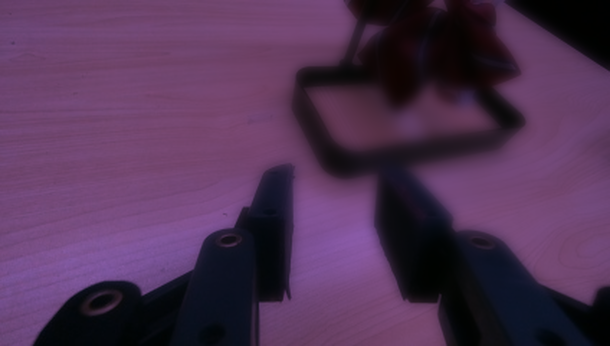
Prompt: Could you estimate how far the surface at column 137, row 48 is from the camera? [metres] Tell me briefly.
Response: 0.277m, roughly.

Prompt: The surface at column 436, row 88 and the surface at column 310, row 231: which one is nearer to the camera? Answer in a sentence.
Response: The surface at column 310, row 231 is the nearer one.

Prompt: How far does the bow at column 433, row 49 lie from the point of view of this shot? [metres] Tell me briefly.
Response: Roughly 0.226m from the viewpoint.

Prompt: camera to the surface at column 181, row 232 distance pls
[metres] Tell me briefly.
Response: Maybe 0.181m.

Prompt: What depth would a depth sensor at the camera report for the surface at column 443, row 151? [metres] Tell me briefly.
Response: 0.254m or so.

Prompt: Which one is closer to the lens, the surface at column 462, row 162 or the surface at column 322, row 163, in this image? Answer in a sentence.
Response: The nearer one is the surface at column 322, row 163.

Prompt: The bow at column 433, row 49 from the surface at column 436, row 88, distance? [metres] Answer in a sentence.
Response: It comes to 0.042m.

